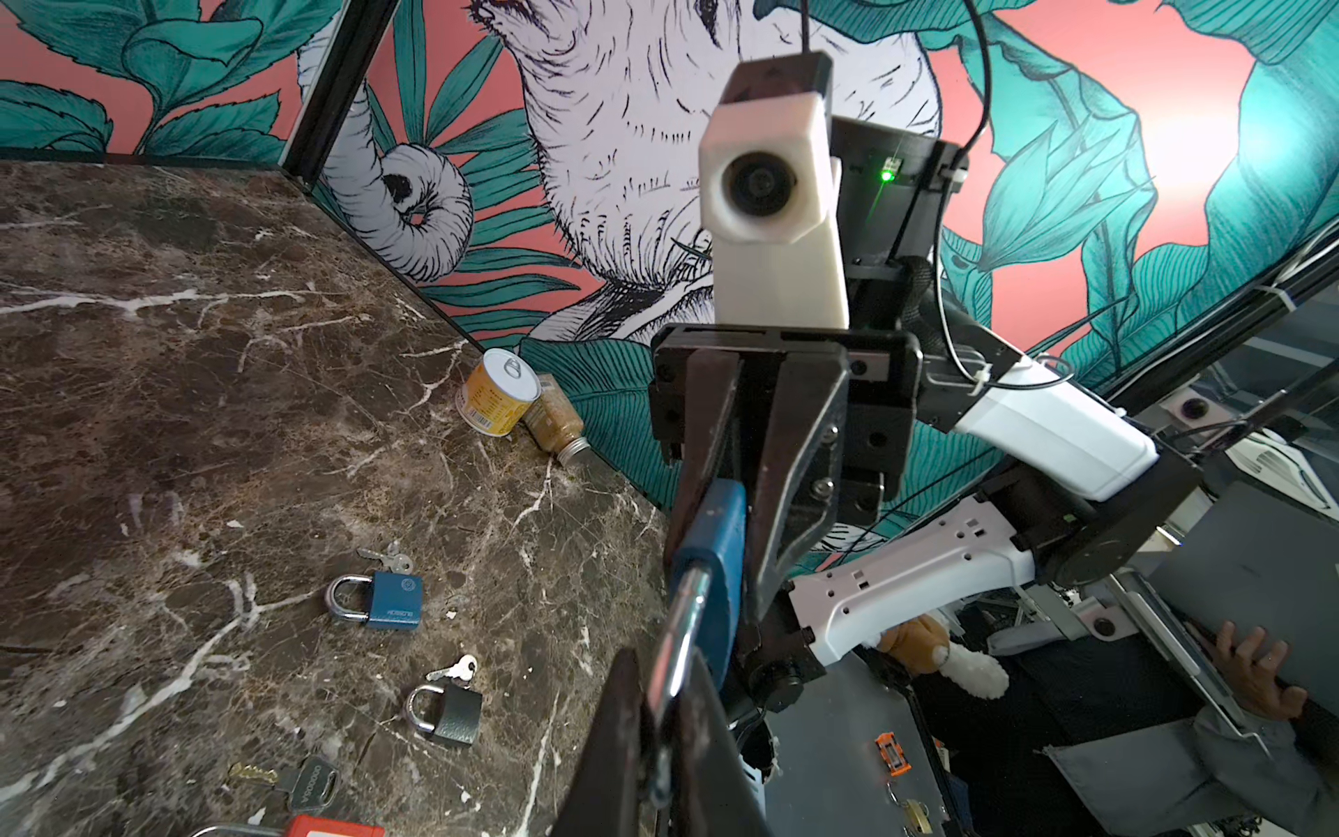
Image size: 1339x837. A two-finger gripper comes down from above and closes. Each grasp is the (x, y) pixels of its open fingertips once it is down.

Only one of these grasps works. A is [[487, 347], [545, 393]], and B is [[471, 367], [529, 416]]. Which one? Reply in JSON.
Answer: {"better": "B", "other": "misses"}

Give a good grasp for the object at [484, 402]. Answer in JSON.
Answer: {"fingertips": [[467, 368], [531, 417]]}

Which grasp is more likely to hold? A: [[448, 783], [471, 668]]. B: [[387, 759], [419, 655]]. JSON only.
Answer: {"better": "A", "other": "slips"}

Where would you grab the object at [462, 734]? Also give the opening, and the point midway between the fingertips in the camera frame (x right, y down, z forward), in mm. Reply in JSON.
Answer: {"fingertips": [[427, 761], [448, 673]], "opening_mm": 53, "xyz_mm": [-149, 200, 324]}

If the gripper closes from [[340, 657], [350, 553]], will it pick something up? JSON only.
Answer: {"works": true}

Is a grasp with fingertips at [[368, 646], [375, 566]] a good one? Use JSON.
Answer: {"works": true}

